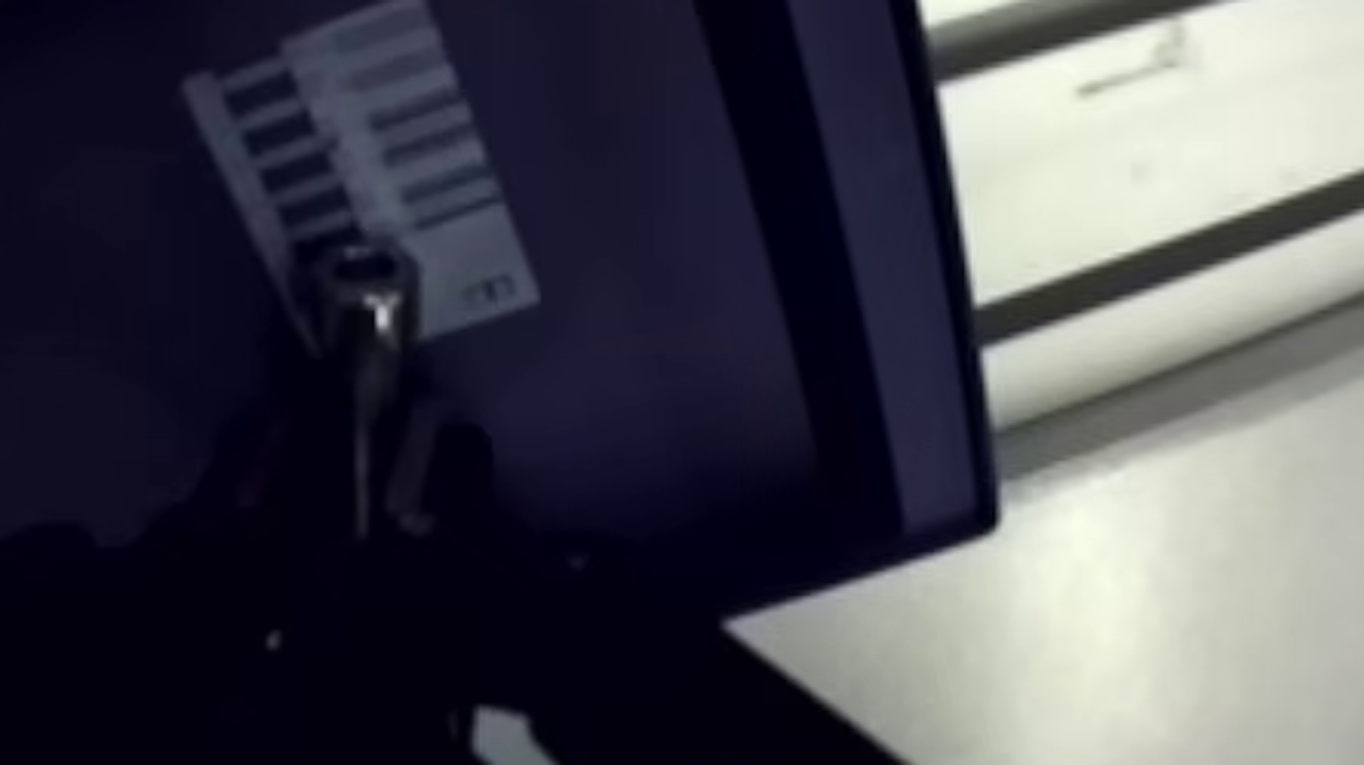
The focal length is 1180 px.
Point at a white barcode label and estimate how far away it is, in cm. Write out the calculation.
Location: (342, 139)
Edges: (251, 232), (480, 143)
Apparent size = sqrt((480 - 251)^2 + (232 - 143)^2) = 246 px
Actual size: about 3.5 cm
Depth = focal length * actual size / apparent size = 1180 * 3.5 / 246 = 16.8 cm
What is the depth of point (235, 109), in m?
0.155
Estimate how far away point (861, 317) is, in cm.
15.5
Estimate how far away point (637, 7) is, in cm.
15.2
